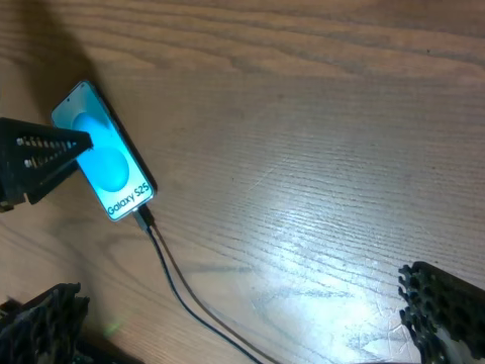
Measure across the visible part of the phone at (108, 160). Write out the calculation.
Actual size ~ 14.5 cm
Edge pixels: (69, 95), (136, 208)
Apparent size = sqrt((136 - 69)**2 + (208 - 95)**2) = 131 px
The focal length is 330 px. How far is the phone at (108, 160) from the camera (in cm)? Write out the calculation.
Distance from the camera = focal length * actual size / apparent size = 330 * 14.5 / 131 = 36.5 cm
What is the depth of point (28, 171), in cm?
28.6
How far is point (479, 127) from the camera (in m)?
0.214
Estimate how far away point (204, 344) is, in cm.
37.4
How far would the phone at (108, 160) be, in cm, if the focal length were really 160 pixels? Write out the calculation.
Distance from the camera = focal length * actual size / apparent size = 160 * 14.5 / 131 = 17.7 cm
